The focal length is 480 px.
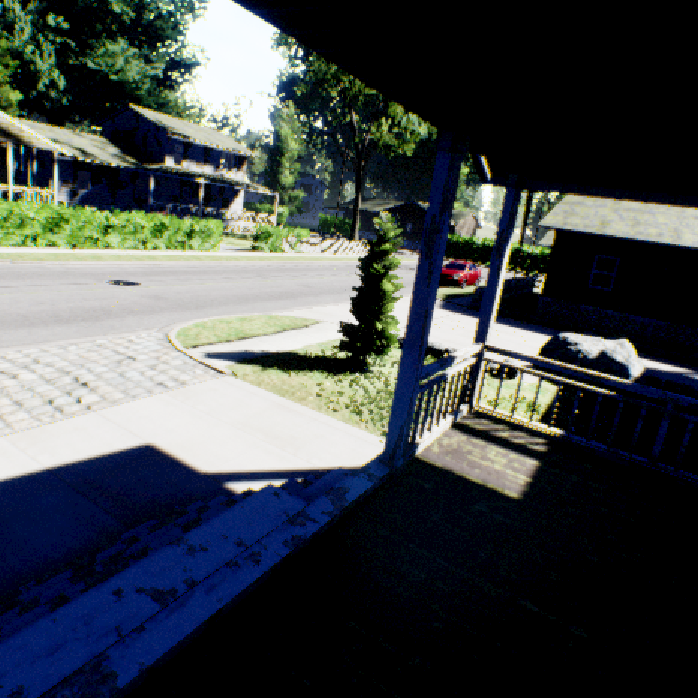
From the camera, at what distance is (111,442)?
22.9 ft

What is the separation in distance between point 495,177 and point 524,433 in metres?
3.80

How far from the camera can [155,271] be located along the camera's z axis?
20.3 meters

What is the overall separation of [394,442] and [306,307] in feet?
42.2

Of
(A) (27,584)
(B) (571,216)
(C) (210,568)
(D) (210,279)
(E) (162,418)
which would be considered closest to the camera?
(C) (210,568)

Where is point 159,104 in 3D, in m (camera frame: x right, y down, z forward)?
(-22.92, -29.80, 57.64)

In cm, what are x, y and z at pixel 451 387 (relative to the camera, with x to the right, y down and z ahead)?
(138, 50, 638)

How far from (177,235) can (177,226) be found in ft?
1.65

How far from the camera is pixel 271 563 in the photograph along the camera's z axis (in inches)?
142

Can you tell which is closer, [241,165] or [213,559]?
[213,559]

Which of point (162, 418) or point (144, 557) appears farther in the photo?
point (162, 418)

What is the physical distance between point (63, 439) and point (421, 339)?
17.4 feet

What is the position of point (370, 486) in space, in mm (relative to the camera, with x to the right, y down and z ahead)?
(224, 1339, 4781)

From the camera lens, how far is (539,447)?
642 cm

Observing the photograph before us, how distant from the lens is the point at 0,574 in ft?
15.0

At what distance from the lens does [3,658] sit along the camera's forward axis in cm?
268

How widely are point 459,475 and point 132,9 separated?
6825 centimetres

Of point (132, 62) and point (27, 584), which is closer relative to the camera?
point (27, 584)

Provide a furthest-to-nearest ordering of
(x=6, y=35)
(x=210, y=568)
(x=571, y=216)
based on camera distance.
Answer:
(x=6, y=35) > (x=571, y=216) > (x=210, y=568)

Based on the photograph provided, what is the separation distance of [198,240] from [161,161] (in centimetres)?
2183

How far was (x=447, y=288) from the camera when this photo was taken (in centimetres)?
2904

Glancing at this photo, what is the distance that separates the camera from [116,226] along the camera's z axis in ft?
78.3

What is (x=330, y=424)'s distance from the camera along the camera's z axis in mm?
8533
